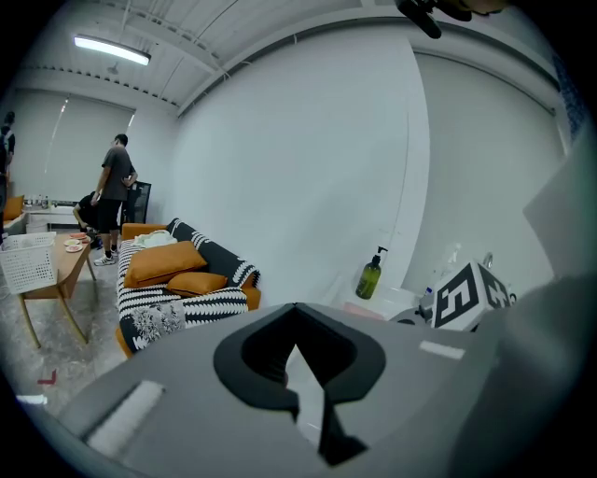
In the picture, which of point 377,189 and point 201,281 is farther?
point 201,281

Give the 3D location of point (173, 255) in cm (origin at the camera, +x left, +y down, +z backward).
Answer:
(81.5, 13.1, -77.2)

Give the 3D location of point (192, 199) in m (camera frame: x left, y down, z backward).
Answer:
(1.057, -0.382, -1.258)

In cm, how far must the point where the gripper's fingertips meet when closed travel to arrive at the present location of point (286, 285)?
60.8

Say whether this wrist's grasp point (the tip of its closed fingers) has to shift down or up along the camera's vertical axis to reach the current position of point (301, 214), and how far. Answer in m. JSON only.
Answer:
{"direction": "up", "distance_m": 0.155}

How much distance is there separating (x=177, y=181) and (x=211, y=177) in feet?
3.598

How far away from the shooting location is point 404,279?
55.4 cm

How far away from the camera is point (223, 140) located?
1033 millimetres

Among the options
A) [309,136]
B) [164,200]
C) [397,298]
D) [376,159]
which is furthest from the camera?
[164,200]

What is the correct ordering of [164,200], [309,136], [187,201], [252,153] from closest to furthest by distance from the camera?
1. [309,136]
2. [252,153]
3. [187,201]
4. [164,200]

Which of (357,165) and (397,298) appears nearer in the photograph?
(397,298)

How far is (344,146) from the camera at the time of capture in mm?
552

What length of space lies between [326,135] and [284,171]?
0.913ft

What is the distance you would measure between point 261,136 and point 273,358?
1.052 metres

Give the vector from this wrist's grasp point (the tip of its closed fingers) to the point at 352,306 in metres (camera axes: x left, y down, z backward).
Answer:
(-0.157, 0.148, -0.248)

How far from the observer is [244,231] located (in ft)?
2.748

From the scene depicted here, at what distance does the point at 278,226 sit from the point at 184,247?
77.4 cm

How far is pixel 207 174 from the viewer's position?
112.0cm

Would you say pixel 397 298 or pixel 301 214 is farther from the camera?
pixel 301 214

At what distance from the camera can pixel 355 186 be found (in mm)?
531

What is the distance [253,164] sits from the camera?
2.699 feet

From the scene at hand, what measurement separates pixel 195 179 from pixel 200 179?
0.133 metres

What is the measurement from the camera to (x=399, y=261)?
449 millimetres

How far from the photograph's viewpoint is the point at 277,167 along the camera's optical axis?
0.727 meters

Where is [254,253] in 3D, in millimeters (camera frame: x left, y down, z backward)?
(232, 102, -795)

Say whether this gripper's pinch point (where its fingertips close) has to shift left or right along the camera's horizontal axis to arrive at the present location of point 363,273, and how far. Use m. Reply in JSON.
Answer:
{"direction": "right", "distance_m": 0.229}

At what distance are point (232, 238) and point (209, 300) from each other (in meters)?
0.467
